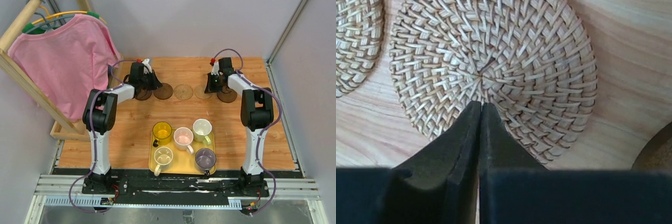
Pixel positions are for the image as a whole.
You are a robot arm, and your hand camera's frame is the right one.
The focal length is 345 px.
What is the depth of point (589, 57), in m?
0.134
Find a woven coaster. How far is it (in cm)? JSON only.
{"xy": [507, 33], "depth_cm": 14.4}
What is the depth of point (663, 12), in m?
0.127
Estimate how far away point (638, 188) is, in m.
0.033
